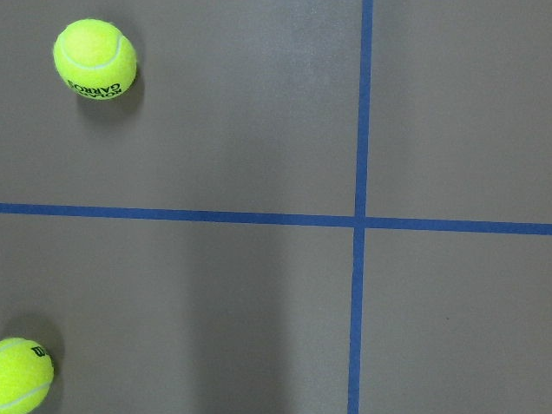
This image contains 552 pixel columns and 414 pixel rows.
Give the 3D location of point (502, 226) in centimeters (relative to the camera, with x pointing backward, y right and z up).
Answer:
(-36.7, 20.8, -1.8)

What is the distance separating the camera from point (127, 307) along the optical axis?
0.389 meters

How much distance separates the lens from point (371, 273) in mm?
374

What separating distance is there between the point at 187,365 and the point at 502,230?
0.321 metres

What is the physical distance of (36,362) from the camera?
1.162 ft

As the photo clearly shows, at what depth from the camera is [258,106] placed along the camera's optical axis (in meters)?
0.387

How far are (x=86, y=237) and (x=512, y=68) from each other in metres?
0.438

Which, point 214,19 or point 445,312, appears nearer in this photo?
point 445,312

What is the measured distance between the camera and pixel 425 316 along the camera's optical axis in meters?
0.369

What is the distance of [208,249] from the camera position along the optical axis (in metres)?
0.386

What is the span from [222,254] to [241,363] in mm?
104

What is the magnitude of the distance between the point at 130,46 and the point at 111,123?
3.08 inches

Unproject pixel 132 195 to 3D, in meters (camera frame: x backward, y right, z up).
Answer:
(-0.393, -0.141, 0.011)

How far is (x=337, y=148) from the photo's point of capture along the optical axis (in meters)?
0.380

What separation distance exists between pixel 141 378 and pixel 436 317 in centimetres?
28.6

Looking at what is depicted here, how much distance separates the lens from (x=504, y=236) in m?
0.367

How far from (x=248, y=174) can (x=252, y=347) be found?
16.4 centimetres

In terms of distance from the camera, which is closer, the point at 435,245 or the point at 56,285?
the point at 435,245

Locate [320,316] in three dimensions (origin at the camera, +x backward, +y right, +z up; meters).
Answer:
(-0.376, 0.042, -0.103)

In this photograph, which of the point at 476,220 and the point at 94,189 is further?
the point at 94,189

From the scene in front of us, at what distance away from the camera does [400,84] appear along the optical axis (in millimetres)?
378
